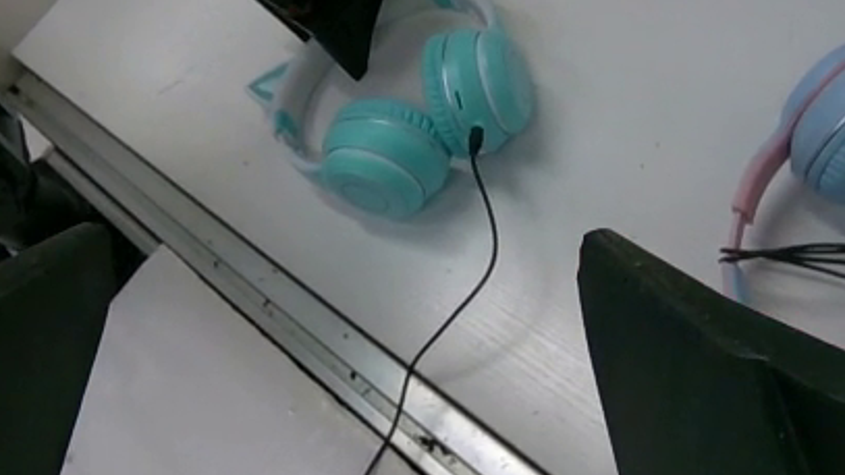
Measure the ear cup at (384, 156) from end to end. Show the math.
True size ≈ 8.0 cm
Edge pixels: (329, 129), (442, 186)
Size in the image = √((442 - 329)² + (186 - 129)²) = 127 px
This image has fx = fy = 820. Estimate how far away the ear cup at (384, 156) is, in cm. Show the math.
Depth = focal length · true size / size in the image = 820 · 8.0 / 127 = 51.7 cm
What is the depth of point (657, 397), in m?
0.107
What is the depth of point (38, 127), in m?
0.804
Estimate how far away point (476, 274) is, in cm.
50.4
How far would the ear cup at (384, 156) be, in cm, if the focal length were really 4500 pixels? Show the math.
Depth = focal length · true size / size in the image = 4500 · 8.0 / 127 = 283.5 cm
